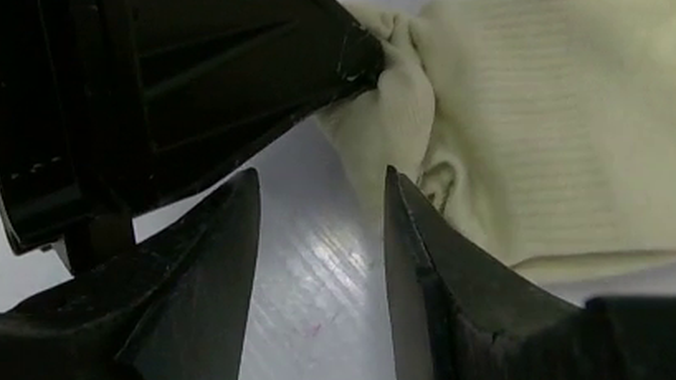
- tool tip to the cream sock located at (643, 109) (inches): 3.1
